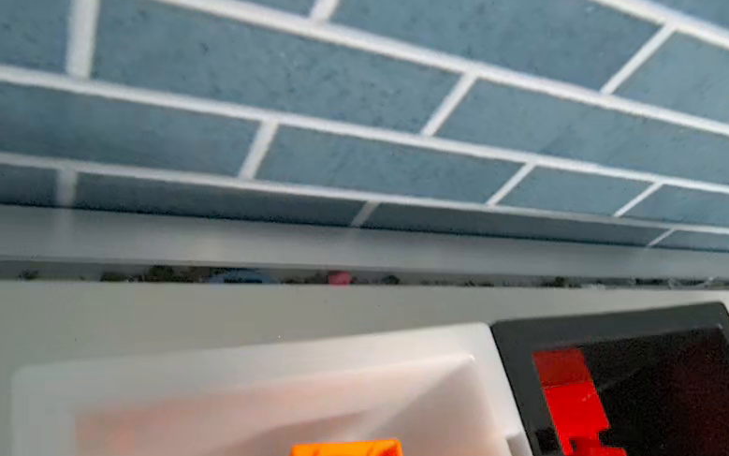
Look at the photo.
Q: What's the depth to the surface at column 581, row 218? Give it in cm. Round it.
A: Approx. 35 cm
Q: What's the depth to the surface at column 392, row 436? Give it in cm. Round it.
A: Approx. 20 cm
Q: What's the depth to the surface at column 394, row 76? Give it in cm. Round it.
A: Approx. 22 cm
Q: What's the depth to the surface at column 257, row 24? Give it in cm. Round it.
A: Approx. 19 cm
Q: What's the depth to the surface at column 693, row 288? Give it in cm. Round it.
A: Approx. 40 cm
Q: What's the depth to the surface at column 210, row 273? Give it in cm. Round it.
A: Approx. 27 cm
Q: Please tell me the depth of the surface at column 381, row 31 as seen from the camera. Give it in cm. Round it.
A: Approx. 20 cm
